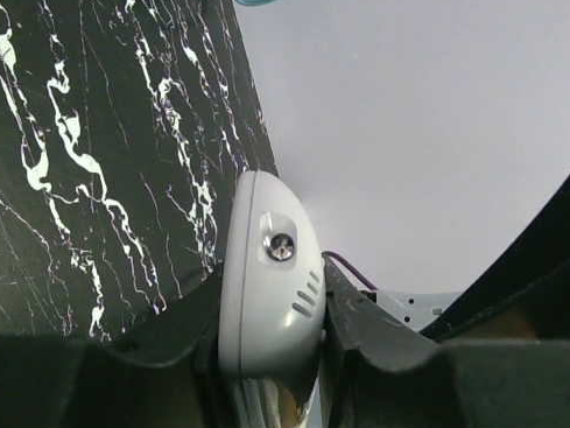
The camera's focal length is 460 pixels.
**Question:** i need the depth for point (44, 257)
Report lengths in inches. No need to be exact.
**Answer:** 11 in

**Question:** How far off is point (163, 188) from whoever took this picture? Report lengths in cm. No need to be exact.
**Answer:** 41 cm

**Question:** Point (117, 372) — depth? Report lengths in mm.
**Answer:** 43 mm

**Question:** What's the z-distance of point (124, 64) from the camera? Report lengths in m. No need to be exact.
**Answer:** 0.37 m

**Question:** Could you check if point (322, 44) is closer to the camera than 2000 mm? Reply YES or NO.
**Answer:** YES

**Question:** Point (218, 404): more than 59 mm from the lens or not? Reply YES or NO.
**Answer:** YES

